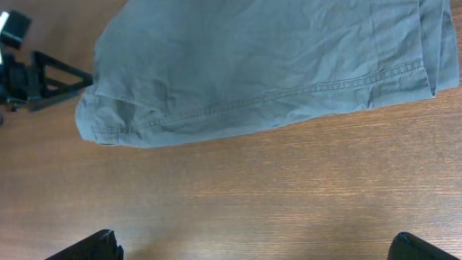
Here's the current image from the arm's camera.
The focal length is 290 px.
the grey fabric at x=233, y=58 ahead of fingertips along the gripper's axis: 34.8 centimeters
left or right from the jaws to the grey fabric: left
